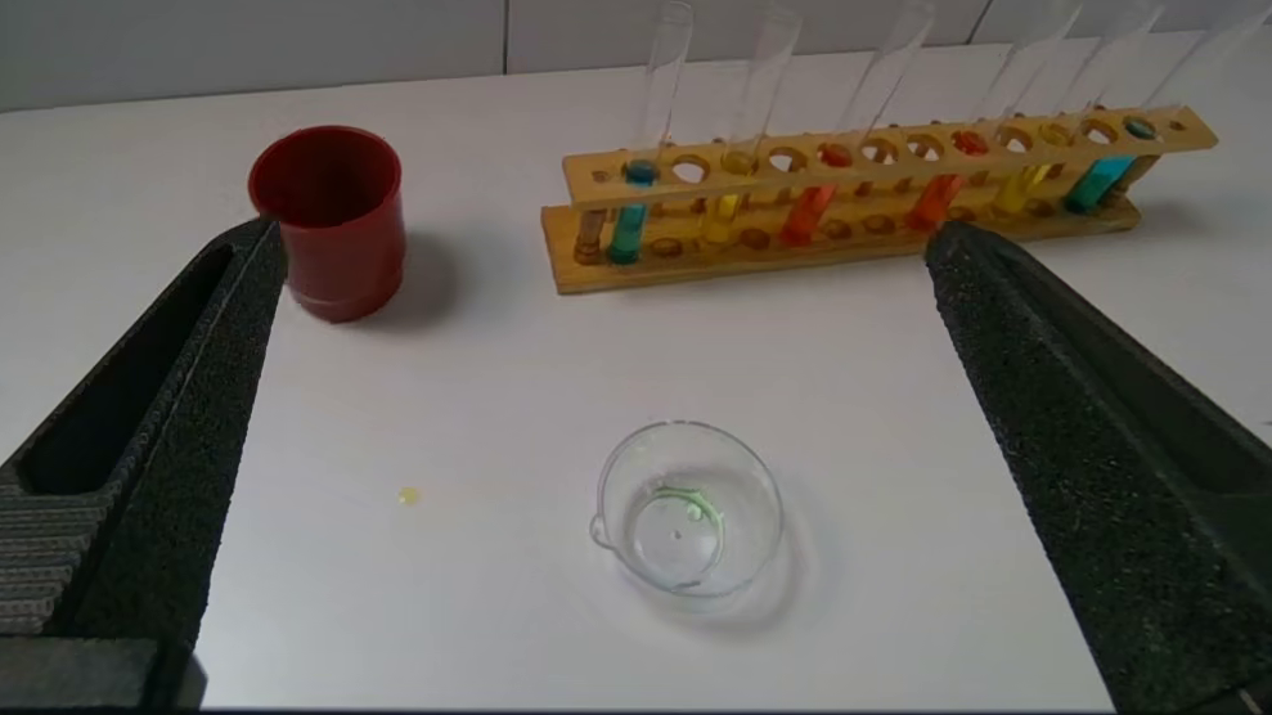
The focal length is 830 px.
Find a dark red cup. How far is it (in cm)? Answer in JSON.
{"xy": [327, 171], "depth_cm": 49.3}
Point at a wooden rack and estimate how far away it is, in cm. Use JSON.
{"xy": [1059, 142], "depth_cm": 49.8}
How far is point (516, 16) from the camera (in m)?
0.617
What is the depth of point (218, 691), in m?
0.366
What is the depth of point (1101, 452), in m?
0.084
